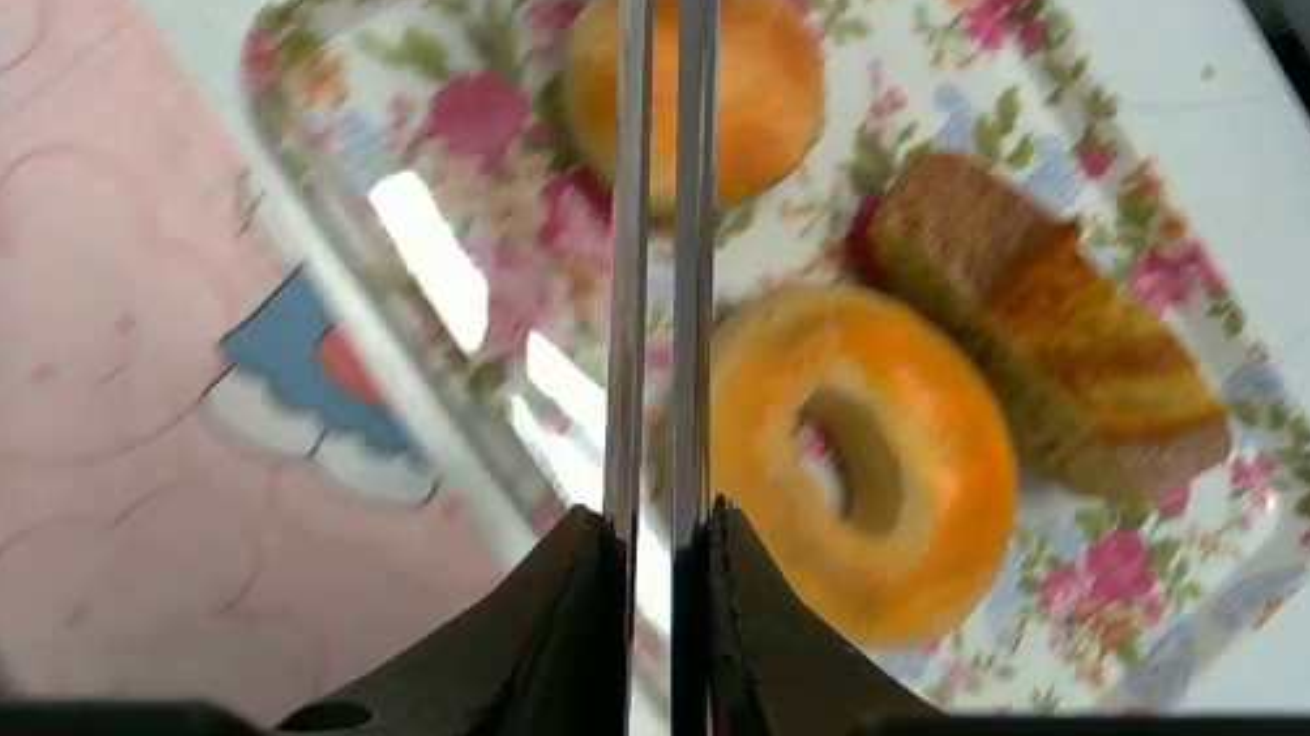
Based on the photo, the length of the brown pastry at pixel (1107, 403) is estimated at 4.0 in.
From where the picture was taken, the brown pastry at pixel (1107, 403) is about 9.3 in away.
